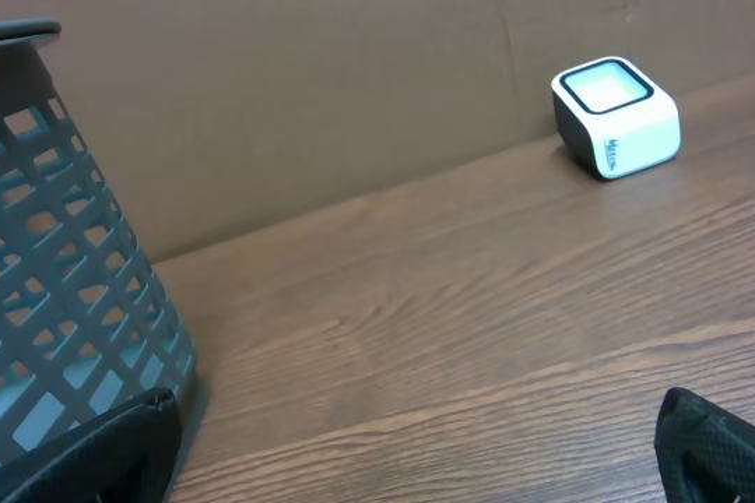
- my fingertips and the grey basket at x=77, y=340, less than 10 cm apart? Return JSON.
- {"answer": false}
